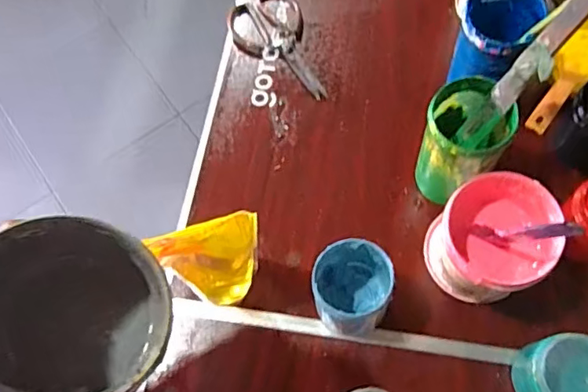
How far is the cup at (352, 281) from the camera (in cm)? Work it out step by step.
Opposite edges: (352, 238), (352, 336)
Actual span ≈ 11.6 cm
Span in pixels = 336 − 238 = 98 px
Focal length ≈ 550 px
Distance from the camera = focal length × actual span / span in pixels = 550 × 11.6 / 98 = 65.1 cm
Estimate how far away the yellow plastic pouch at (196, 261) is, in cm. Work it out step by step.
Opposite edges: (142, 241), (258, 241)
Actual span ≈ 12.7 cm
Span in pixels = 258 − 142 = 116 px
Distance from the camera = focal length × actual span / span in pixels = 550 × 12.7 / 116 = 60.2 cm
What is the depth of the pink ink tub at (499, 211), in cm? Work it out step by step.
Opposite edges: (424, 240), (564, 240)
Actual span ≈ 16.6 cm
Span in pixels = 564 − 424 = 140 px
Distance from the camera = focal length × actual span / span in pixels = 550 × 16.6 / 140 = 65.2 cm
